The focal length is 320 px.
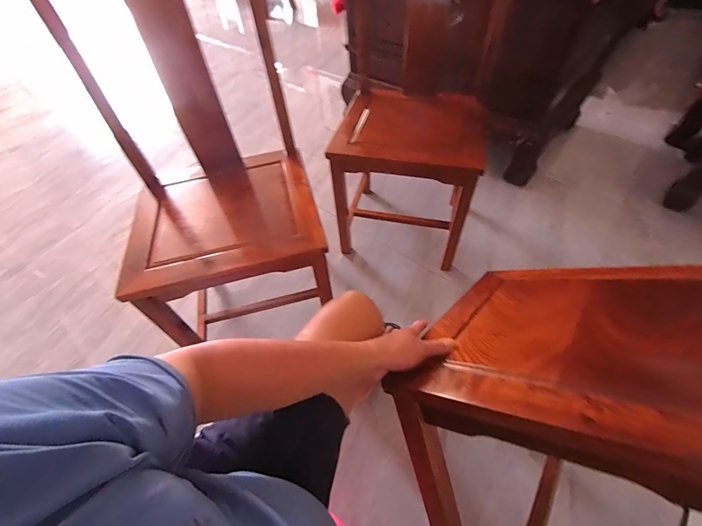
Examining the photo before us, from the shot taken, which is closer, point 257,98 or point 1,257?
point 1,257

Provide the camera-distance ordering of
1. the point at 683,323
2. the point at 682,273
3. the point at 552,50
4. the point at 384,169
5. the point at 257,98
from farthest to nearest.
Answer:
the point at 257,98, the point at 552,50, the point at 384,169, the point at 682,273, the point at 683,323

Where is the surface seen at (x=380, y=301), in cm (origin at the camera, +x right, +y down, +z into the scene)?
(10.5, 14.0, 115.8)

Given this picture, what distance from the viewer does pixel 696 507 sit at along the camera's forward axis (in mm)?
274

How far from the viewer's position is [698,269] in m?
0.522

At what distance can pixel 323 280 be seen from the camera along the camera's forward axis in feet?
2.518

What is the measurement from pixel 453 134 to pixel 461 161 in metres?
0.147

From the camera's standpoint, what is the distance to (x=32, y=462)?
0.477 ft

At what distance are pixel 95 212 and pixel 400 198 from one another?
1.488 meters

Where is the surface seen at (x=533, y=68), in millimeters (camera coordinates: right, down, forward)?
(720, -769, 1271)

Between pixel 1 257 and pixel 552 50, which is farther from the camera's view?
pixel 1 257

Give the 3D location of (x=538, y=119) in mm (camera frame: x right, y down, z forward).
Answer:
(770, -589, 1321)

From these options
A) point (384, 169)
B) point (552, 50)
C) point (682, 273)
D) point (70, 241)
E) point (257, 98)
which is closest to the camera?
point (682, 273)

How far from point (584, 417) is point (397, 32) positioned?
1.197 metres

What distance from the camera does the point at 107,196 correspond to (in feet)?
5.630

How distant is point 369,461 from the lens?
0.843 metres

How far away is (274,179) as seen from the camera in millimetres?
903

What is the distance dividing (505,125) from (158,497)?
1645mm

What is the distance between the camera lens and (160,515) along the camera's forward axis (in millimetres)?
182

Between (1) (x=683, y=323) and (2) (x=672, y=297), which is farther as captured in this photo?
(2) (x=672, y=297)

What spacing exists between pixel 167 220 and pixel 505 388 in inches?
32.62

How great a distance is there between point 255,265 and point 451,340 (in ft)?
1.398

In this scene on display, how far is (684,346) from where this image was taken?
1.247 feet
